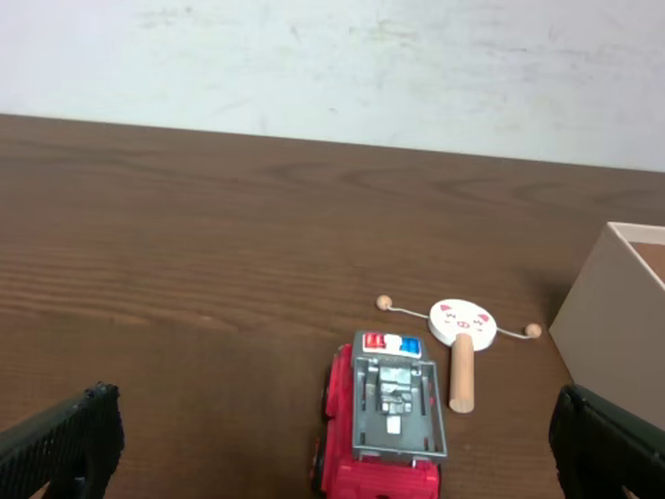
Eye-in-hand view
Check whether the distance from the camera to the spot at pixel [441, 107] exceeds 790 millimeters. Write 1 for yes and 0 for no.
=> 0
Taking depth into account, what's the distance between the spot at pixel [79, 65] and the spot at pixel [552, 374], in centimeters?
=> Around 61.1 centimeters, point to point.
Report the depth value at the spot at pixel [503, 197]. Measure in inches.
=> The spot at pixel [503, 197] sits about 20.8 inches away.
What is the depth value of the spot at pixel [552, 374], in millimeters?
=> About 319 millimeters from the camera.
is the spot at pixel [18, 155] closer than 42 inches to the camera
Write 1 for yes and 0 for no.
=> 1
